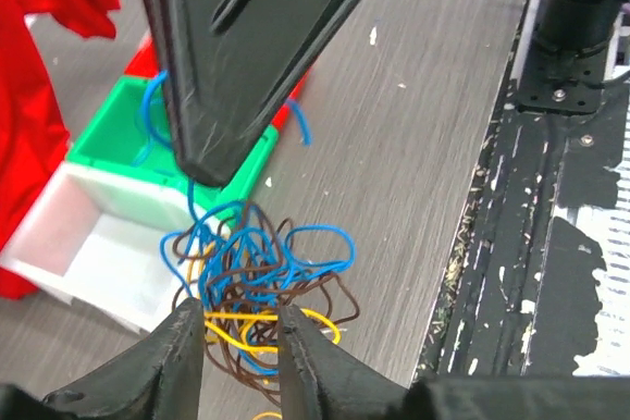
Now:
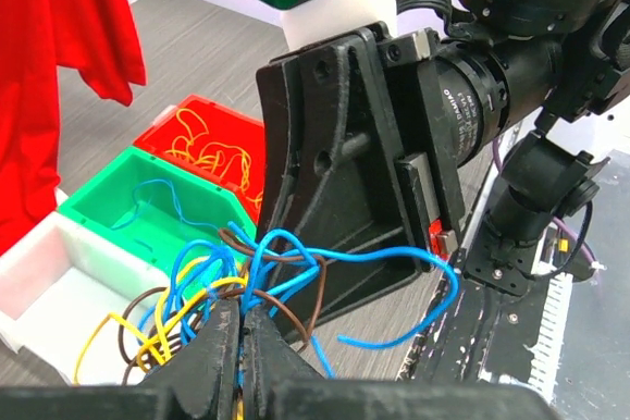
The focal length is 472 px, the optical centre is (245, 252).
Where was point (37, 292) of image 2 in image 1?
[75, 244]
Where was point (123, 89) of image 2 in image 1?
[103, 22]
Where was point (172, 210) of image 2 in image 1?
hidden
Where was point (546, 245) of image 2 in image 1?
[623, 45]
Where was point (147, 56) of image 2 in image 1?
out of view
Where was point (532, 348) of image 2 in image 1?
[616, 168]
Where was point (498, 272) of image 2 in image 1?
[560, 92]
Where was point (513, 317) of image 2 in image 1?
[586, 139]
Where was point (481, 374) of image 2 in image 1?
[554, 212]
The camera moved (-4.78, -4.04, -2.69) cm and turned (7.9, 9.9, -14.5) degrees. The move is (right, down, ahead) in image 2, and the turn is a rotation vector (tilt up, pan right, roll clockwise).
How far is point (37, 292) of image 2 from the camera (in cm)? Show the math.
Match in image 1: (75, 244)
Lens distortion: small
With the camera's turn undone = (75, 244) rotated by (-7.9, -9.9, 14.5) degrees = (-24, 254)
Parallax in x = -24 - 37 = -61 px
Pixels from centre = -24 - 245 = -269 px
Depth = (focal length · move right - pixels from centre · move ahead) / parallax = (472 · (-4.78) - (-269) · (-2.69)) / (-61) = (-2256.16 - 723.61) / (-61) = -2979.77 / (-61) = 48.8 cm
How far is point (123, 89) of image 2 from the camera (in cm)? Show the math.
Match in image 1: (103, 22)
Lens distortion: small
With the camera's turn undone = (103, 22) rotated by (-7.9, -9.9, 14.5) degrees = (77, 49)
Parallax in x = 77 - 123 = -46 px
Pixels from centre = 77 - 245 = -168 px
Depth = (focal length · move right - pixels from centre · move ahead) / parallax = (472 · (-4.78) - (-168) · (-2.69)) / (-46) = (-2256.16 - 451.92) / (-46) = -2708.08 / (-46) = 58.9 cm
